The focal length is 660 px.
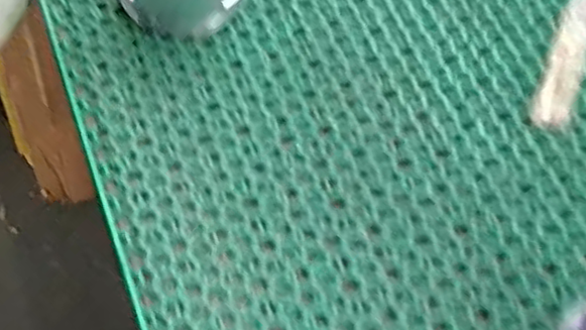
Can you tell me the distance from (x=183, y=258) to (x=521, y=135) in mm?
190

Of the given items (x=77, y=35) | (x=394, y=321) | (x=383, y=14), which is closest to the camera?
(x=394, y=321)

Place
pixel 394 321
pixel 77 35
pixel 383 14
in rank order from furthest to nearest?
pixel 383 14
pixel 77 35
pixel 394 321

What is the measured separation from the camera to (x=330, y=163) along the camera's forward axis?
35.6cm

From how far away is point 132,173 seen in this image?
32.9cm

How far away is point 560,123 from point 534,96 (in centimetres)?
1.9

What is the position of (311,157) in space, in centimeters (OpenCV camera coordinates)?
(0.7, -0.3, 35.5)

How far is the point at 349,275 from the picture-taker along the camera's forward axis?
328mm

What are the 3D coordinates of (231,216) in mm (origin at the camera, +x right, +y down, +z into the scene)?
(-31, 25, 330)

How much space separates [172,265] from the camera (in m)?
0.31

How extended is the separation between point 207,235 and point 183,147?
51 millimetres

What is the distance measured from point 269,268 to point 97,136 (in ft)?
0.37

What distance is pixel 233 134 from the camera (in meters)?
0.35

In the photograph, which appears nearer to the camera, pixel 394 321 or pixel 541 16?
pixel 394 321

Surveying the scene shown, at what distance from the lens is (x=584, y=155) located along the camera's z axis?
38.5 centimetres

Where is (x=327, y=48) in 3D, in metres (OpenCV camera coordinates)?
(0.016, -0.065, 0.391)

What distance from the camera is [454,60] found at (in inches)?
15.78

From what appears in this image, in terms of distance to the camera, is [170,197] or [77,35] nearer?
[170,197]

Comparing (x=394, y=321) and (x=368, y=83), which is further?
(x=368, y=83)

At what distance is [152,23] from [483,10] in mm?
191

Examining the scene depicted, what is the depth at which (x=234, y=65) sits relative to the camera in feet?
1.23

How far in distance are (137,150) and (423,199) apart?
0.14 metres

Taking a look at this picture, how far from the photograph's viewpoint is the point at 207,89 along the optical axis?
14.28 inches
